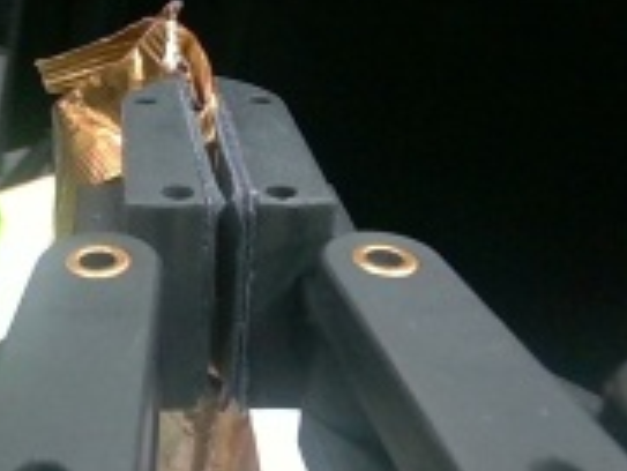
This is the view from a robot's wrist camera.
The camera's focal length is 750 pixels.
Query: is the spot at (278, 53) further away than 55 centimeters from cam
Result: yes
Query: Can you tell how far the spot at (580, 330) is from the camera (cm)?
Result: ~110.4 centimeters
Query: Of the two, the spot at (445, 53) and the spot at (81, 251), which is closest to the camera?
Result: the spot at (81, 251)
Query: From this vantage point, how far off is the spot at (81, 36) (cm)?
Result: ~138.7 centimeters
Query: what depth is the spot at (109, 275) at
(in cm)
Result: ~7.2 centimeters
Query: Report the depth value at the spot at (202, 212). (in cm)
Result: ~8.2 centimeters
Query: What's the length of the vector from the spot at (202, 212) to the spot at (81, 251) (cm)?
Result: ~1.4 centimeters
